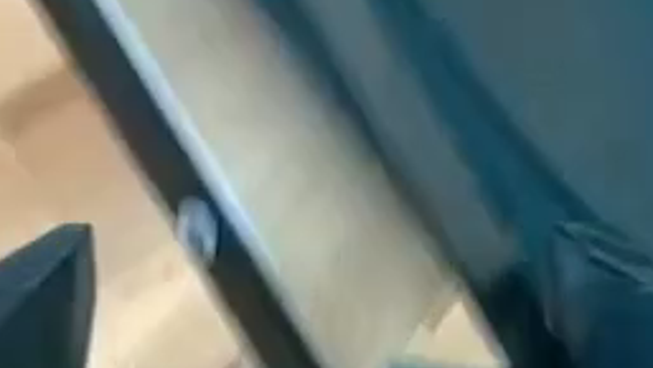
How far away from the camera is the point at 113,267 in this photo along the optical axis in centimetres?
26.1

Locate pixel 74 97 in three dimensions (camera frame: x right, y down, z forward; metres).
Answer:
(-0.083, -0.028, 0.264)

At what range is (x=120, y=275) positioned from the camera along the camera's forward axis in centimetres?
26.2

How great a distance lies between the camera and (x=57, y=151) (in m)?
0.256

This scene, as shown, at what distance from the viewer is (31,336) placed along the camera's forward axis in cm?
8.4

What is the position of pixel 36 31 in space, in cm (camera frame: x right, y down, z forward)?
(-9.5, -5.0, 25.9)

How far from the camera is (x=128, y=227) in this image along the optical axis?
268mm

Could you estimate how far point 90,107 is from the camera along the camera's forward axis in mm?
267

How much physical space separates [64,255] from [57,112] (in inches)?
6.98

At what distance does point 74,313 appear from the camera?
3.92 inches

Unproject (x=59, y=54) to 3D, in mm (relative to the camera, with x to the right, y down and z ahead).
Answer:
(-88, -43, 263)

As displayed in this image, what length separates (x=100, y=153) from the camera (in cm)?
26.6

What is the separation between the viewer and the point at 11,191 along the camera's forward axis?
9.56 inches
